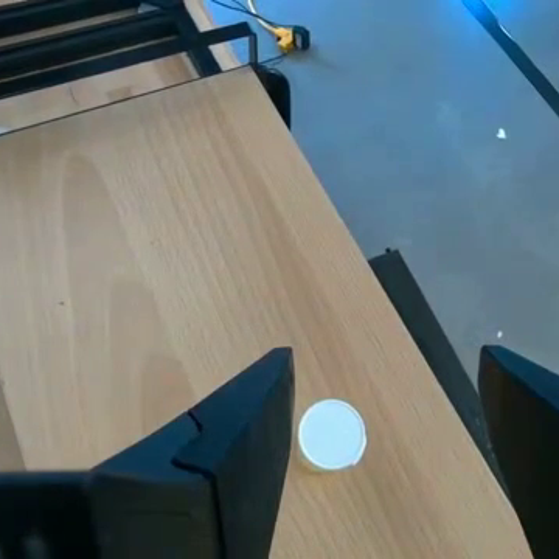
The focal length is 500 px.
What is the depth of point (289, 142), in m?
0.323
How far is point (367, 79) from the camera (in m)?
1.731
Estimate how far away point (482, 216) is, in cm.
155.3
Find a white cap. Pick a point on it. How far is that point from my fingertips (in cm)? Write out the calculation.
Where the fingertips would meet: at (395, 365), depth ≈ 10.9 cm
White cap: at (331, 424), depth ≈ 19.4 cm
Ahead = object depth − fingertip depth = 19.4 − 10.9 = 8.5 cm
Right of the fingertips ≈ -1.6 cm
Down from the fingertips ≈ 3.7 cm
Straight-line distance = √(ahead² + right² + down²) = √(8.5² + (-1.6)² + 3.7²) = 9.4 cm
